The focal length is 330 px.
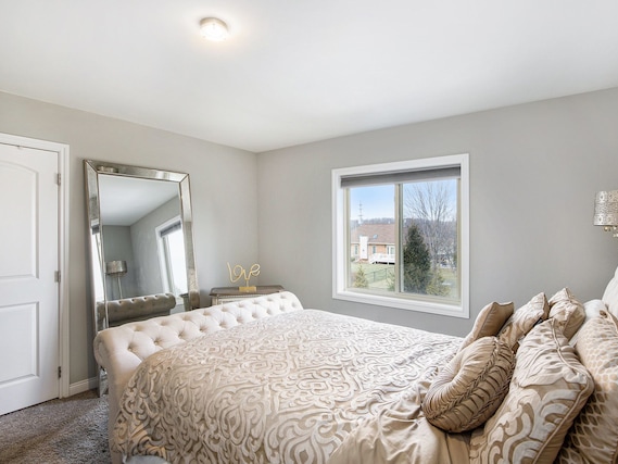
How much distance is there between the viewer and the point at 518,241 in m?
2.73

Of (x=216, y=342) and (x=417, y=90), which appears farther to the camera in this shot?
(x=417, y=90)

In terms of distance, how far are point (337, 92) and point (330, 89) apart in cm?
8

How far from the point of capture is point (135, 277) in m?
3.32

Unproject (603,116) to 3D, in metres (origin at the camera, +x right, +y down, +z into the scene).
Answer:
(2.23, -0.87, 2.40)

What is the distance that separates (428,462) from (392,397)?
1.26 ft

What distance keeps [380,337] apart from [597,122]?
2.32 metres

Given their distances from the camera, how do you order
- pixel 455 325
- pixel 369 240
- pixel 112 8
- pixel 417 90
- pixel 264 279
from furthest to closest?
pixel 264 279
pixel 369 240
pixel 455 325
pixel 417 90
pixel 112 8

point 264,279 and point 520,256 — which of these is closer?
point 520,256

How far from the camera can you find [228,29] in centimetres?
179

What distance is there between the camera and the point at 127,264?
329 cm

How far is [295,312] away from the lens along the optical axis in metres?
2.71

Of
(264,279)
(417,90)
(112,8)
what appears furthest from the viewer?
(264,279)

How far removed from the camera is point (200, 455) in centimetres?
140

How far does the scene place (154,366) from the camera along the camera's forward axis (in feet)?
5.79

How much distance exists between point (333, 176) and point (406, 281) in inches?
57.7

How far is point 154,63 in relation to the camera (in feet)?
7.15

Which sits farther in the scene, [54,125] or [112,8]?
[54,125]

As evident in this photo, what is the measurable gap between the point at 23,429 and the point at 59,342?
67 cm

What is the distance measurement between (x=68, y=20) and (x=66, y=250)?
1972 mm

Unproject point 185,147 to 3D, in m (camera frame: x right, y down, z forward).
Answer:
(-1.41, -0.97, 3.81)

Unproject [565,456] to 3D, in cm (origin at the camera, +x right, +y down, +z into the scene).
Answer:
(62, 55, 77)

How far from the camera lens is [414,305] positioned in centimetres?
327
